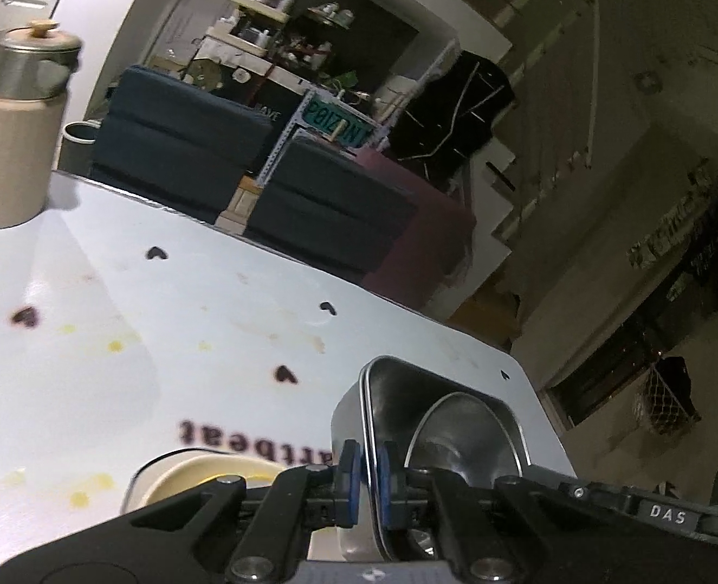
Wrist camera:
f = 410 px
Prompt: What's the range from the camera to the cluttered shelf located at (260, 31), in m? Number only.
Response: 1.65

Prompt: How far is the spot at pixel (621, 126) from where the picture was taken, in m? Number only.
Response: 2.20

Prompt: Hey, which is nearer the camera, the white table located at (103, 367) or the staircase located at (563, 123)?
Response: white table

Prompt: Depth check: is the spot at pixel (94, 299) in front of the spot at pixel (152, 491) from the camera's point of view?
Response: no

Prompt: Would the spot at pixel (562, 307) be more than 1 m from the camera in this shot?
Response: yes

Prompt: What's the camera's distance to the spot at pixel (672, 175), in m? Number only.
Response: 2.14

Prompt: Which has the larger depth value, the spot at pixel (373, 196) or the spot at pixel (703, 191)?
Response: spot at pixel (703, 191)

